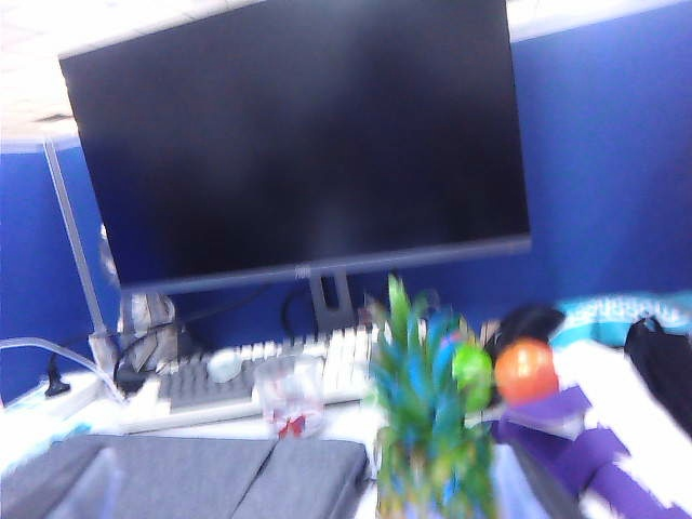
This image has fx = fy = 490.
### does the spot at pixel (231, 369) exceed 400 mm in distance from the camera
yes

### Tell me: the spot at pixel (534, 319) or the orange fruit near (527, 371), which is nearer the camera?
orange fruit near (527, 371)

### For this image, determine the depth of the spot at pixel (589, 117). I need it in mm. Digits only.
680

### The spot at pixel (465, 233) is how far from the spot at pixel (534, 319)? I need it in mm. Digits only.
140

### distance from camera to the spot at pixel (465, 233)? I need it in mm. Digits only.
629

### Quick one: depth of the spot at pixel (300, 316)? I need it in mm. Digits only.
878

### Please report the distance between the lens and the spot at pixel (309, 402). I need it in mm. Digits only.
586

